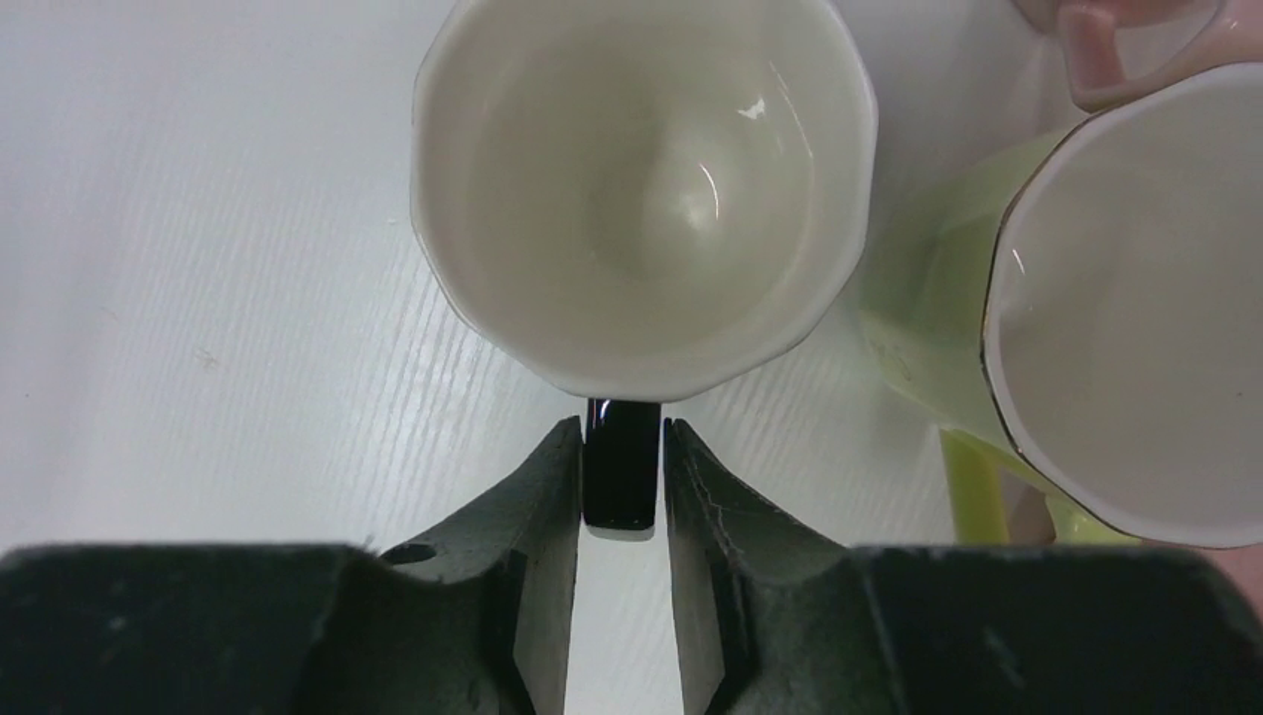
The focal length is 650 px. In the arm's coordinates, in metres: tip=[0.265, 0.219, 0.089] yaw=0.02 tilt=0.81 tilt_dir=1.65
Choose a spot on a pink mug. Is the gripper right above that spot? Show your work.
Pink mug: at (1098, 85)
Where the gripper would land: (621, 432)
Error right in the picture: about 0.126 m
Error up in the picture: about 0.089 m
Picture right, in the arm's axes = (cos(yaw), sin(yaw)) = (cos(0.02), sin(0.02)) = (1.000, 0.020)
Picture up, in the arm's axes = (-sin(yaw), cos(yaw)) = (-0.020, 1.000)
Move = error right * picture right + error up * picture up = 0.126 * (1.000, 0.020) + 0.089 * (-0.020, 1.000) = (0.124, 0.092) m
Goal = tip + move = (0.265, 0.219) + (0.124, 0.092) = (0.389, 0.311) m
Length of the move = sqrt(0.124^2 + 0.092^2) = 0.154 m
Lined up (within 0.02 m)? 0.154 >= 0.02, so no
